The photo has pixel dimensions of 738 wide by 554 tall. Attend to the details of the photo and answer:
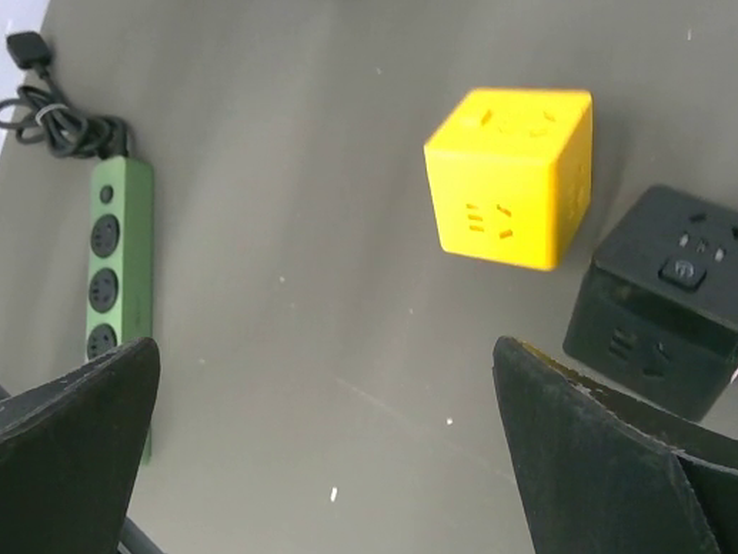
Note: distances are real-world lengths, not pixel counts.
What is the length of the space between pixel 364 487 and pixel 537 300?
149 millimetres

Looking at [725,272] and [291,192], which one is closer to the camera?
[725,272]

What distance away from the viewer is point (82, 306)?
497 mm

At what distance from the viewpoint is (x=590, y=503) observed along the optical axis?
0.096 metres

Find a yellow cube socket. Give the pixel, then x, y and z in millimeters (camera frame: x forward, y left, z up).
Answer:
(511, 176), at (237, -59, 42)

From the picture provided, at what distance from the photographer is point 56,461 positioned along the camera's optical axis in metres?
0.091

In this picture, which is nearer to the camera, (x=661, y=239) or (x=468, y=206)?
(x=661, y=239)

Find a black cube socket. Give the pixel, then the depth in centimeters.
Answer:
(683, 297), 19.6 centimeters

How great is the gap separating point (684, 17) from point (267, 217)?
27.2cm

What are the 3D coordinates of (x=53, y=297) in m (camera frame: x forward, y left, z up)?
(0.522, 0.305, -0.020)

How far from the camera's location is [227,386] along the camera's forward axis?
1.304ft

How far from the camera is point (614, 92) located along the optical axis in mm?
293

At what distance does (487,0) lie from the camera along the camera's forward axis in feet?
1.102

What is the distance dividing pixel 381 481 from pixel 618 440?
26.2 centimetres

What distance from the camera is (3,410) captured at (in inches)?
3.51

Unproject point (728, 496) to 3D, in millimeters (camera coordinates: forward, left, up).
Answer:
(64, -40, -24)

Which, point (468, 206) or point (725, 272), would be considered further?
point (468, 206)

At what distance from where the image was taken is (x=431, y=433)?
318 mm

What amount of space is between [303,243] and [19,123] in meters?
0.358
